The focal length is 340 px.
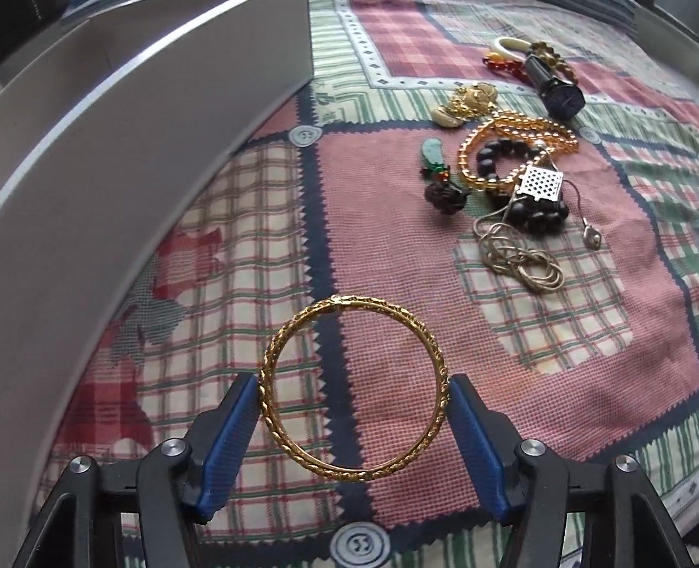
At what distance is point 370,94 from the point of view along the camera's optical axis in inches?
9.63

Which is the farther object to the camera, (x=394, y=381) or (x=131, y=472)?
(x=394, y=381)

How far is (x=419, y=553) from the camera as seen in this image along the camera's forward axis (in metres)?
0.104

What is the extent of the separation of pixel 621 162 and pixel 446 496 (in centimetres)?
29.2

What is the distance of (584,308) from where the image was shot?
0.158 metres

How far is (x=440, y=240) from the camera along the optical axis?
0.588 feet

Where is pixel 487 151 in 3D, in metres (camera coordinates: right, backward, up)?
(0.091, -0.202, 0.088)

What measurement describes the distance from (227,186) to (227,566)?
205 millimetres

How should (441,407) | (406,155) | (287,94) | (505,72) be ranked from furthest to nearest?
1. (505,72)
2. (287,94)
3. (406,155)
4. (441,407)

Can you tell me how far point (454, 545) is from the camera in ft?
0.345

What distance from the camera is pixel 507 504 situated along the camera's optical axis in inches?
2.38

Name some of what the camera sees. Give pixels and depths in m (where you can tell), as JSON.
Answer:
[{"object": "green pendant", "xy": [435, 152], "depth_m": 0.203}, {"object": "black watch", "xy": [560, 88], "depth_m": 0.214}, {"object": "gold bangle", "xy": [338, 302]}, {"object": "long white box", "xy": [105, 157], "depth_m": 0.120}, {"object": "amber bead strand", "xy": [515, 130]}, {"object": "dark bead bracelet", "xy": [537, 213]}]

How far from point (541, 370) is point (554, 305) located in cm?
4.0

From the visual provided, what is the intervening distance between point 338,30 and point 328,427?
1.312ft

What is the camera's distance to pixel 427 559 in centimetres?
10.3

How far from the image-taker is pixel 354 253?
176 mm

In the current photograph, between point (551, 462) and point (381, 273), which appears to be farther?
point (381, 273)

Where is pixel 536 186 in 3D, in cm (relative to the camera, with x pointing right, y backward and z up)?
(11.4, -18.3, 6.1)
